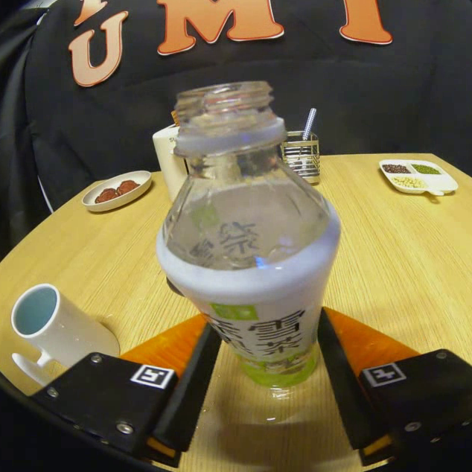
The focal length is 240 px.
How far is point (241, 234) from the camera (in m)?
0.069
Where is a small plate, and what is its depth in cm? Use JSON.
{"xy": [139, 176], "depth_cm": 55.8}
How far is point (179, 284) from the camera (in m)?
0.072
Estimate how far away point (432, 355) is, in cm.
6.4
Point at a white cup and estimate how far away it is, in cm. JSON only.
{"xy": [86, 336], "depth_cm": 13.1}
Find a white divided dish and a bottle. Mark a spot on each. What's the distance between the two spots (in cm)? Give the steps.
White divided dish: pixel (440, 184), depth ≈ 36.8 cm
Bottle: pixel (249, 236), depth ≈ 6.9 cm
Gap in the image plane ≈ 32.5 cm
Depth gap = 36.8 - 6.9 = 29.9 cm
Straight-line distance = √(gap in the image plane² + depth gap²) = √(32.5² + 29.9²) = 44.2 cm
